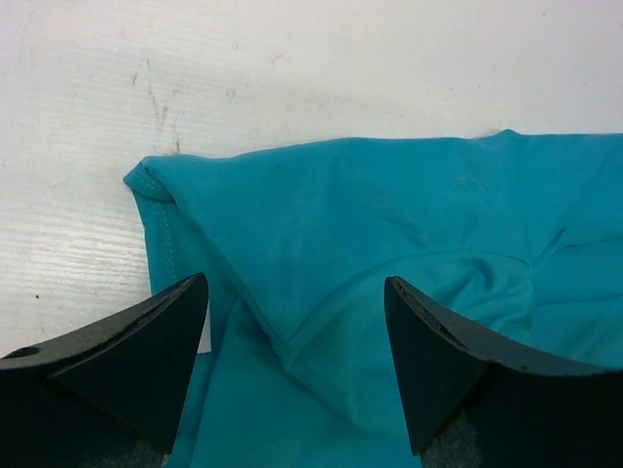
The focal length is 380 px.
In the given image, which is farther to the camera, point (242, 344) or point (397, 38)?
point (397, 38)

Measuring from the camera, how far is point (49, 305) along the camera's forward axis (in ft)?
0.580

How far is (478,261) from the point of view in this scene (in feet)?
0.782

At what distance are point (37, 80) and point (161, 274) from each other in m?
0.113

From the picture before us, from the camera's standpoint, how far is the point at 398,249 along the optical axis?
0.226 metres

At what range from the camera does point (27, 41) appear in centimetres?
18.7

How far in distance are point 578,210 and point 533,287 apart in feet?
0.256

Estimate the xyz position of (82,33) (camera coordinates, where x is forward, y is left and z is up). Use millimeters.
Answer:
(195, 117, 106)

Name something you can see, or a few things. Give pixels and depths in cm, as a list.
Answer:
- stitched hem (161, 235): 19.2 cm
- teal t-shirt (389, 224): 22.8 cm

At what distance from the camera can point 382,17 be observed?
0.852 feet

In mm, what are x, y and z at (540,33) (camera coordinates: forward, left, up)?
(311, -190, 168)

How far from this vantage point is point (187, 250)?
0.639 ft

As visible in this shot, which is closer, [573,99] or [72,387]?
[72,387]

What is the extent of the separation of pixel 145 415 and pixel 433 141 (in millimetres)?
228

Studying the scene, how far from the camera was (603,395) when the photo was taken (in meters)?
0.043

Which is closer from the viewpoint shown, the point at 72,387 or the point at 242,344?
the point at 72,387

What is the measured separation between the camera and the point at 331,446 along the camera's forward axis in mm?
204

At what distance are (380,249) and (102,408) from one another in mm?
171
